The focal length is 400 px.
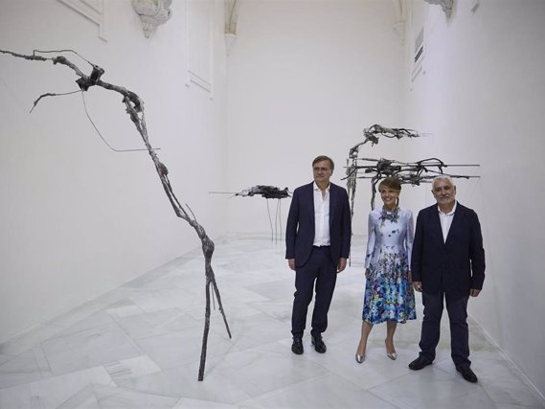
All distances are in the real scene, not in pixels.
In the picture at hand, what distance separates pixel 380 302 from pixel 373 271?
0.78 feet

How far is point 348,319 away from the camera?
4.21m

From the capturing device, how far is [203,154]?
364 inches

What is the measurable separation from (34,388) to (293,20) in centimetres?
1109

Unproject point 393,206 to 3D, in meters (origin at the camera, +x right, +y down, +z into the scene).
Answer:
(0.92, 0.01, 3.06)

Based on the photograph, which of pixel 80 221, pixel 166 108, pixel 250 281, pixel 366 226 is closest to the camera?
pixel 80 221

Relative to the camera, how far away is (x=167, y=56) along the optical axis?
23.5ft

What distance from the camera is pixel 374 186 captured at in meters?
6.28

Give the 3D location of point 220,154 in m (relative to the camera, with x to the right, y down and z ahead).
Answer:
(-1.41, -1.35, 10.78)

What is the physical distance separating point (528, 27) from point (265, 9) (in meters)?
9.70

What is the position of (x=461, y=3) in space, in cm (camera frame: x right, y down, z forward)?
(233, -249, 499)

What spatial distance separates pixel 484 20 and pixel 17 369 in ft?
17.0

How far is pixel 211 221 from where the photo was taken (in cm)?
987

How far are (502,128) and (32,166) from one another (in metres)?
4.31

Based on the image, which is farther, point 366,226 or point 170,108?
point 366,226

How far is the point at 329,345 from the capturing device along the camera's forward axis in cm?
349

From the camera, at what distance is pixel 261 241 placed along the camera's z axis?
10027mm

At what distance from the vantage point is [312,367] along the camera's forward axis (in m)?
3.04

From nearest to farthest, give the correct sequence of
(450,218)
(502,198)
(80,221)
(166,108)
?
1. (450,218)
2. (502,198)
3. (80,221)
4. (166,108)

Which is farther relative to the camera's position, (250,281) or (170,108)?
(170,108)

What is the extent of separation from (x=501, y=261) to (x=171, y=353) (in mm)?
2909

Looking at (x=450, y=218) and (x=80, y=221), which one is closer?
(x=450, y=218)

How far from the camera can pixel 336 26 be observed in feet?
37.1
